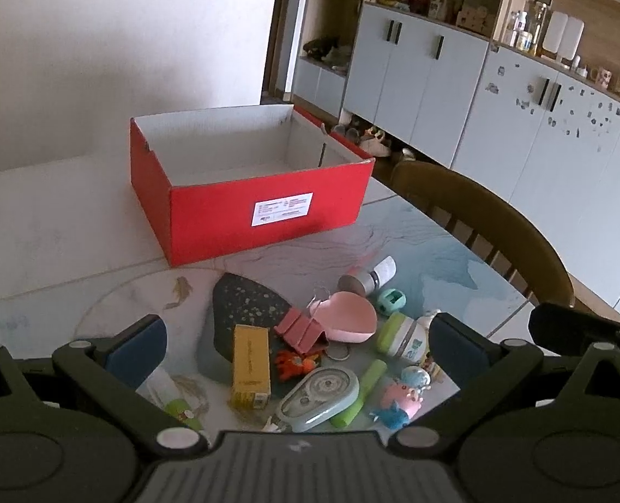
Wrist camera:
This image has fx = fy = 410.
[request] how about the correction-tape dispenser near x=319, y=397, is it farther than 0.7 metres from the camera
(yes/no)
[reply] no
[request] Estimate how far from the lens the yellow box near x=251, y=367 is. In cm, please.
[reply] 32.7 centimetres
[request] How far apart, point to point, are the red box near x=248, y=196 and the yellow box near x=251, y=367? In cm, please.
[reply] 18.8 centimetres
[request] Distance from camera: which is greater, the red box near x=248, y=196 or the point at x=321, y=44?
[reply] the point at x=321, y=44
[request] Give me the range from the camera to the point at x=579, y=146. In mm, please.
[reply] 1531 millimetres
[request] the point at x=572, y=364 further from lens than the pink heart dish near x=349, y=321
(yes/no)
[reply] no
